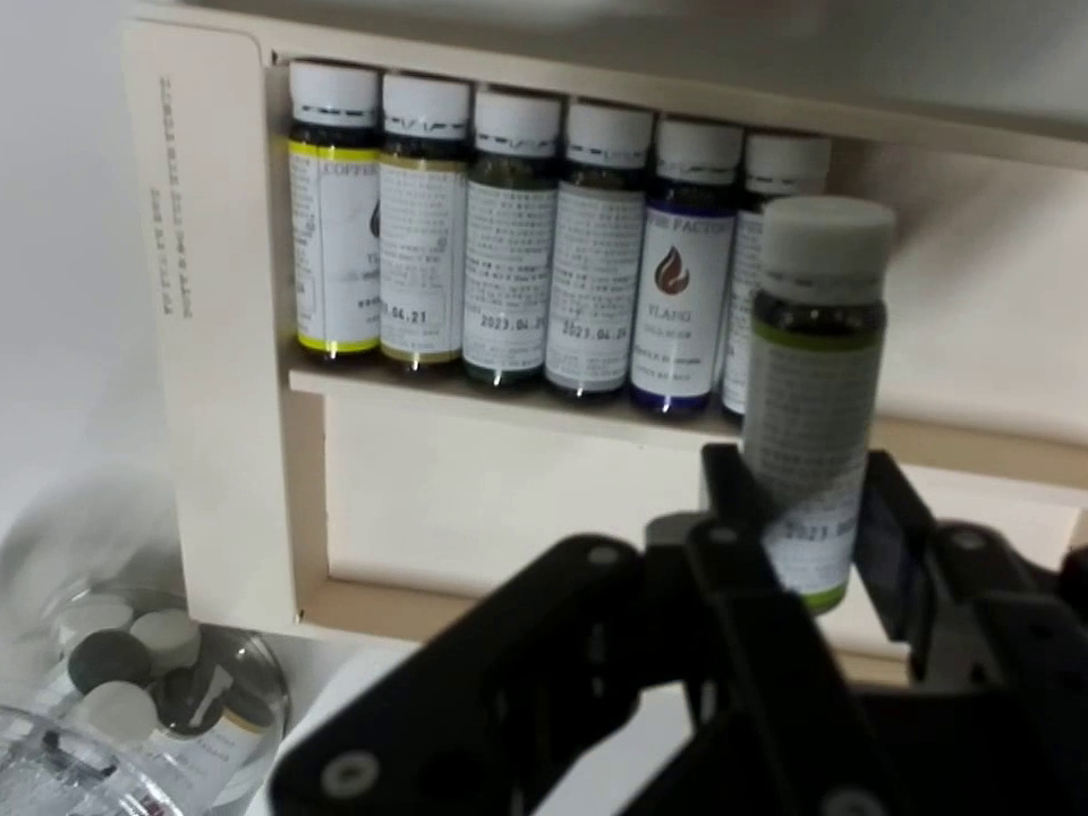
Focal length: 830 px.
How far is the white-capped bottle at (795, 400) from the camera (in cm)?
15.7
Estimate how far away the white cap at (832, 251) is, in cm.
14.9
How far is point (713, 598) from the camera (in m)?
0.104
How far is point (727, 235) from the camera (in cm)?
21.7
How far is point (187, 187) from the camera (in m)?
0.215
